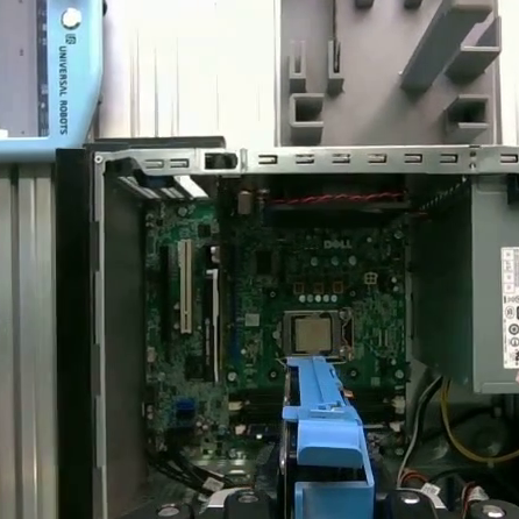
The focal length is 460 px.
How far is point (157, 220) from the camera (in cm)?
43.0
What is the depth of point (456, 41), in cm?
35.5
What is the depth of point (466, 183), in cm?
30.2
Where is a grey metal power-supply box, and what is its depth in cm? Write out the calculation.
Position in the image: (507, 290)
Edges: (507, 177), (507, 392)
Apparent size = 392 − 177 = 215 px
Physical size ≈ 13.7 cm
Distance from the camera = focal length × physical size / apparent size = 460 × 13.7 / 215 = 29.3 cm
